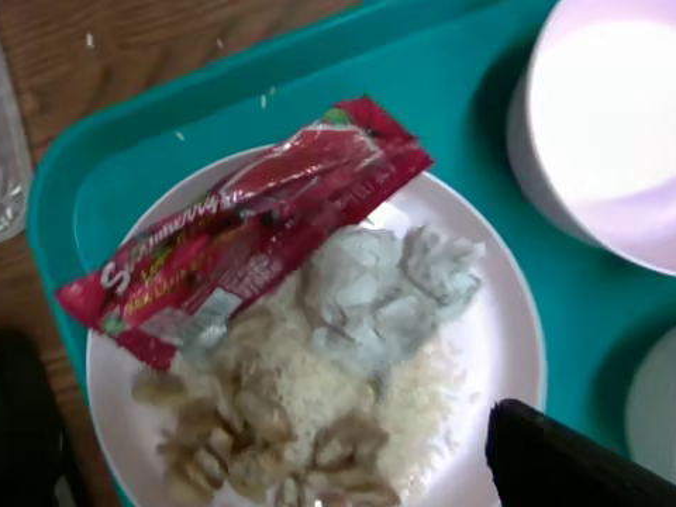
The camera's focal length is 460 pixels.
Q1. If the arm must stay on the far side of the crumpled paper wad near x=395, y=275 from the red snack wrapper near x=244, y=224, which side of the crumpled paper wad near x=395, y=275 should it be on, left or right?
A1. right

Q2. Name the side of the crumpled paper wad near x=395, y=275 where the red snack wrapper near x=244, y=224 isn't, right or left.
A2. right

